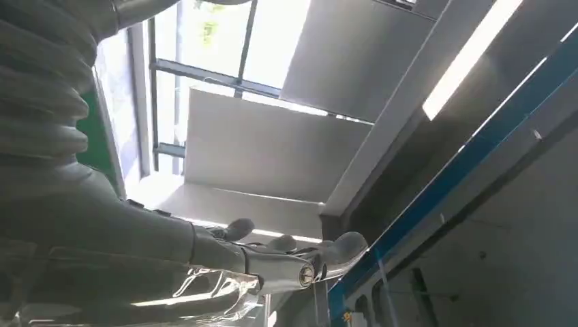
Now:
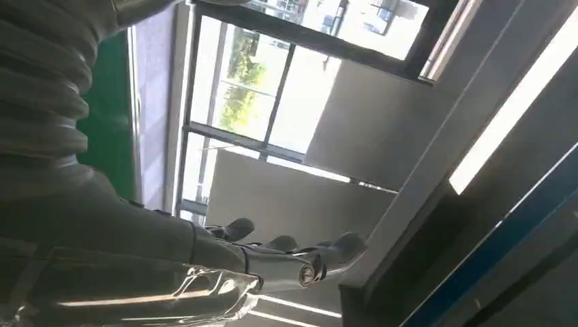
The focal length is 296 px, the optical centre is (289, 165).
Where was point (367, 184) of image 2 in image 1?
[345, 117]
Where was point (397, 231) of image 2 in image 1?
[373, 162]
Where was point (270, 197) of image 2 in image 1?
[249, 136]
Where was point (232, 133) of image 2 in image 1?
[203, 70]
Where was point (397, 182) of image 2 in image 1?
[373, 114]
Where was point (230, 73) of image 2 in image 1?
[195, 5]
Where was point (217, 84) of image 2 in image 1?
[181, 16]
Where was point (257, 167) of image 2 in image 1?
[233, 106]
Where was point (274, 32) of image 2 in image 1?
out of view
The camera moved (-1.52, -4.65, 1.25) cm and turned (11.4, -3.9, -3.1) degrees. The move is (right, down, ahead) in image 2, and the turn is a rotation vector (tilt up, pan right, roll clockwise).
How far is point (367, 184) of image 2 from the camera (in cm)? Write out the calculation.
Match in image 1: (345, 117)
Lens distortion: small
With the camera's turn undone = (345, 117) rotated by (-11.4, 3.9, 3.1) degrees = (366, 180)
Disparity in y = 180 - 184 = -4 px, too small to triangulate
Depth by eye ~ 308.8 cm
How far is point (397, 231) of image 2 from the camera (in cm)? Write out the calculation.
Match in image 1: (373, 162)
Lens distortion: small
With the camera's turn undone = (373, 162) rotated by (-11.4, 3.9, 3.1) degrees = (396, 228)
Disparity in y = 228 - 231 = -3 px, too small to triangulate
Depth by eye ~ 309.8 cm
